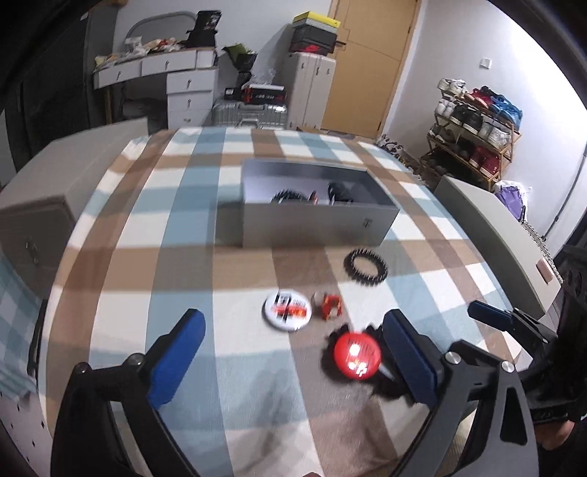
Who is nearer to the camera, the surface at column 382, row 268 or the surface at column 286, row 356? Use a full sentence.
Of the surface at column 382, row 268 and the surface at column 286, row 356, the shallower in depth is the surface at column 286, row 356.
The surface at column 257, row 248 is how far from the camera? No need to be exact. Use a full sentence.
The surface at column 257, row 248 lies at roughly 25 centimeters from the camera.
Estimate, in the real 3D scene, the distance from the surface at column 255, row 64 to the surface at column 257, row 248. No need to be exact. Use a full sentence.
The direct distance between the surface at column 255, row 64 and the surface at column 257, row 248 works out to 200 centimeters.
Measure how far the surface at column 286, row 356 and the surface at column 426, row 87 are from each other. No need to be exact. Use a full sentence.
The distance of the surface at column 286, row 356 from the surface at column 426, row 87 is about 245 centimeters.
